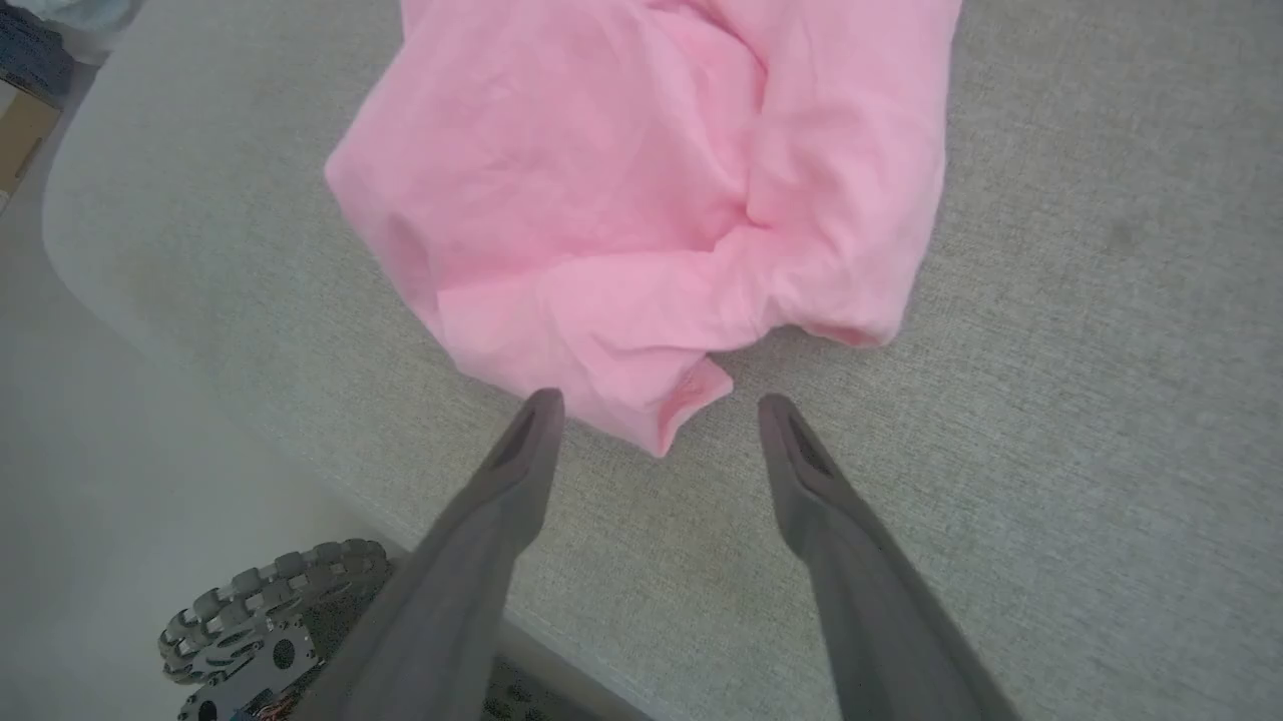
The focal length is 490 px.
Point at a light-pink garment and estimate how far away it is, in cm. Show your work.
Location: (634, 173)
Edge pixels: (355, 227), (930, 227)
Apparent span = 930 - 355 = 575 px
True span ≈ 16.2 cm
Distance = focal length · true span / apparent span = 490 · 16.2 / 575 = 13.8 cm
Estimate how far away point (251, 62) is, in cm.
27.6
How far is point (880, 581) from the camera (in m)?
0.065
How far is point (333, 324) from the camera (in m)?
0.227
